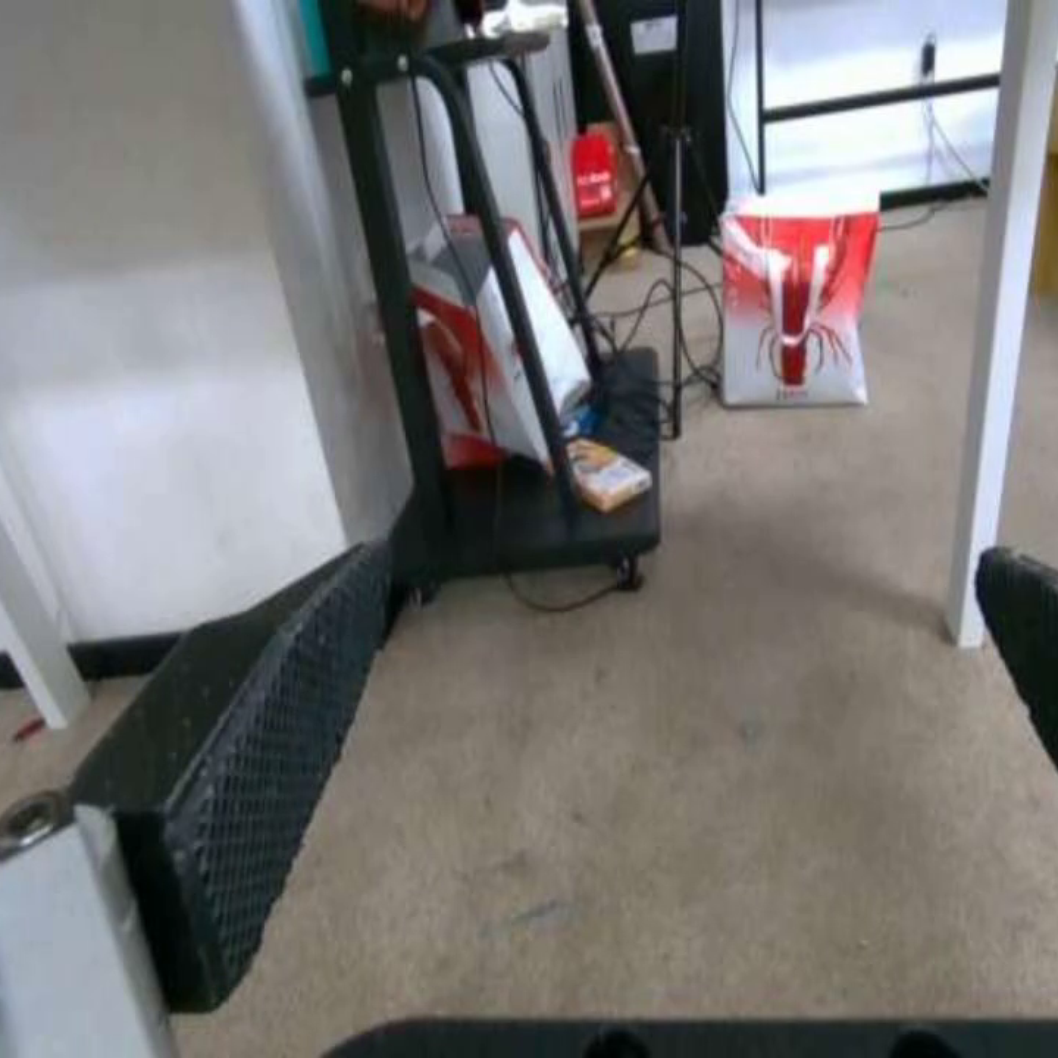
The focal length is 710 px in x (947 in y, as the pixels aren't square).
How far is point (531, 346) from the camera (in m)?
0.973
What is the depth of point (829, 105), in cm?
239.1
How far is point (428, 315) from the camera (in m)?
1.026
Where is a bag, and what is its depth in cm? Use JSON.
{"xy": [801, 244], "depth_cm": 133.1}
